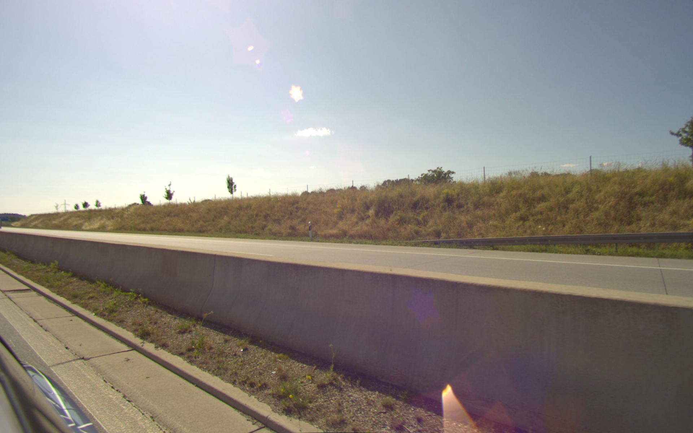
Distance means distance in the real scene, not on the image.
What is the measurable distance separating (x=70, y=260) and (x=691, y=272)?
48.7ft

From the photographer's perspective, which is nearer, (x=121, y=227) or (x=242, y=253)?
(x=242, y=253)

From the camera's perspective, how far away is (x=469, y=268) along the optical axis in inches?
353

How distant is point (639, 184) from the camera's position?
16.8m

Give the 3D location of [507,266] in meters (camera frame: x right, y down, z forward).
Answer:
(4.25, 1.28, 9.20)

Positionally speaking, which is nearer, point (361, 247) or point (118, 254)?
point (118, 254)

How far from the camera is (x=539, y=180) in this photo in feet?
66.0

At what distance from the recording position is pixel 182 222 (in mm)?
41449

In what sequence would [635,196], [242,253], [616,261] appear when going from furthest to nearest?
[635,196] > [242,253] > [616,261]

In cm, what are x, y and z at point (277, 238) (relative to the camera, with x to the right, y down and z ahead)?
(-413, 144, 2327)

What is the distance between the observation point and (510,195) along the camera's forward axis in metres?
20.0

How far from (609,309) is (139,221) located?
5591 centimetres

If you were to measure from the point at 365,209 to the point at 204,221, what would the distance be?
20222 millimetres

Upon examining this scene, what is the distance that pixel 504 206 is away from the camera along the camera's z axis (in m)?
19.1

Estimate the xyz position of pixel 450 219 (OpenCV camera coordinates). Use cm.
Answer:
(616, 26, 2018)

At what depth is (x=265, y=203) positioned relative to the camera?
1376 inches

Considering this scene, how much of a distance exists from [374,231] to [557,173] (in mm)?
10384

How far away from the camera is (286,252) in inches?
551

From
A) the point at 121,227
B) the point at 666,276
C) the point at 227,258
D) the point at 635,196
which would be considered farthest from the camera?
the point at 121,227

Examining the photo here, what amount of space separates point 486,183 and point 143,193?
2712 inches

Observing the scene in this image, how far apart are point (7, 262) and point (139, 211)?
47.6m

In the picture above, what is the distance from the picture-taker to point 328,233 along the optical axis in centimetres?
2439

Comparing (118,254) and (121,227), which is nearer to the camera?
(118,254)
